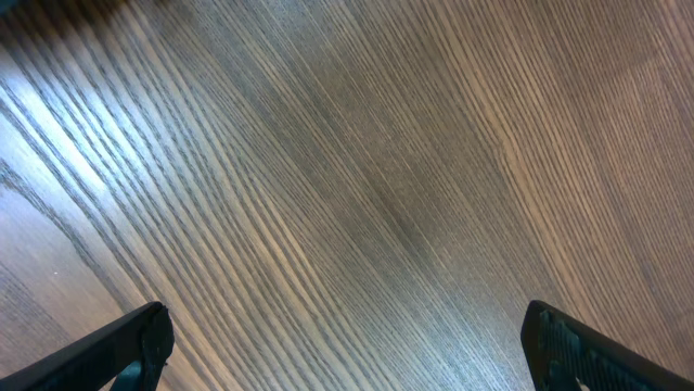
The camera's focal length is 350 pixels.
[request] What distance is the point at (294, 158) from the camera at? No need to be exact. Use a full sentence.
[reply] As far as I can tell, the point at (294, 158) is 19 centimetres from the camera.
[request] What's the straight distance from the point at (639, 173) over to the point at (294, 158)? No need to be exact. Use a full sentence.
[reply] Between the point at (639, 173) and the point at (294, 158), the distance is 20 centimetres.
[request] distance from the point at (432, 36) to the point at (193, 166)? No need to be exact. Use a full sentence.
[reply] Measured in 3D, the distance from the point at (432, 36) to the point at (193, 166) is 14 centimetres.
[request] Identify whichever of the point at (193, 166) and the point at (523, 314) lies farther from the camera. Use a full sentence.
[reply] Between the point at (193, 166) and the point at (523, 314), the one lying at greater depth is the point at (523, 314).
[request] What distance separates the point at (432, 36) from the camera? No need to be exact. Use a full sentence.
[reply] The camera sees the point at (432, 36) at a depth of 18 centimetres.
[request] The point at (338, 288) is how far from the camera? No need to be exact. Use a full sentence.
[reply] In camera coordinates, the point at (338, 288) has a depth of 21 centimetres.
